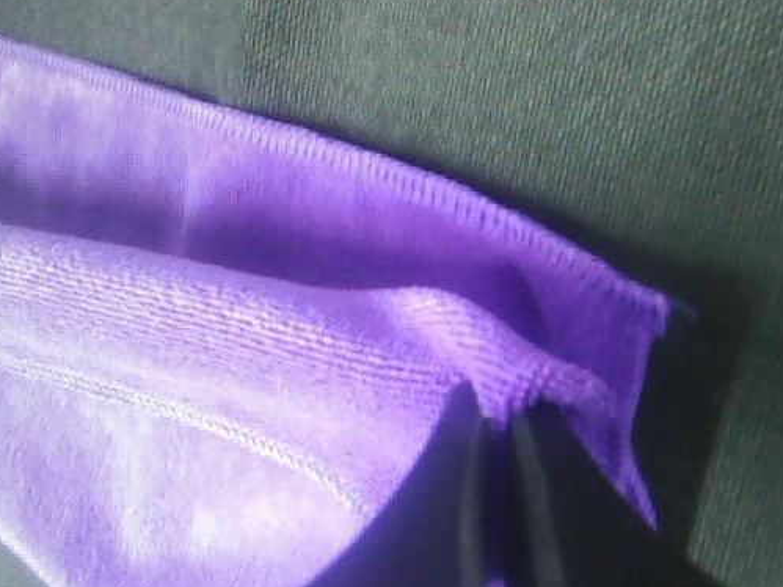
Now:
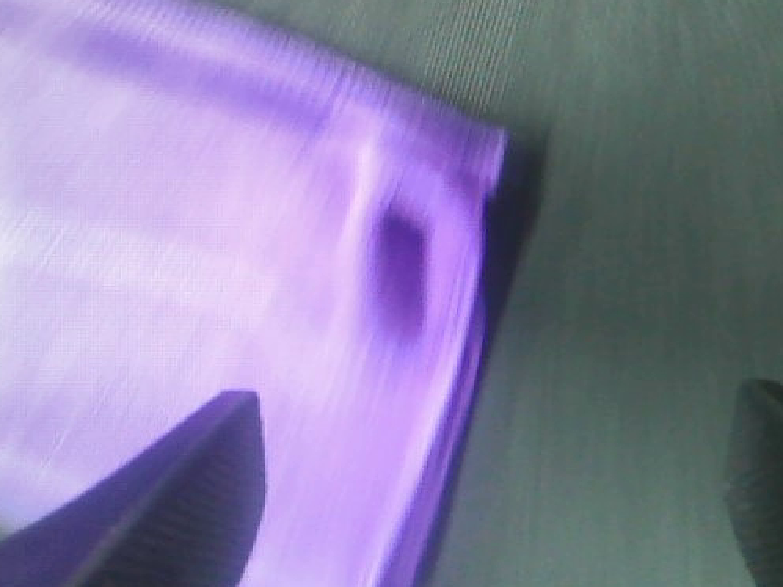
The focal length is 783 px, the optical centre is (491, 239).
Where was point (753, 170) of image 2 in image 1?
out of view
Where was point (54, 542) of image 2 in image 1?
on the gripper
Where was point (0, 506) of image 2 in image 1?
out of view
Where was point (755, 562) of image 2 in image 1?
on the gripper
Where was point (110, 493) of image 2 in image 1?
on the gripper
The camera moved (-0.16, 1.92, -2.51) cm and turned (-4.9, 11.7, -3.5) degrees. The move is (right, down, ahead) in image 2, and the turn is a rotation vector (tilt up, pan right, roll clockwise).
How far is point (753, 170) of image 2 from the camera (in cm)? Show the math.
Same point in image 1: out of view, so can't triangulate
Estimated depth ≈ 16.4 cm
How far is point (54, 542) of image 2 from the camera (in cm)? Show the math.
Same point in image 1: it moves with the camera, so can't triangulate
Estimated depth ≈ 7.7 cm
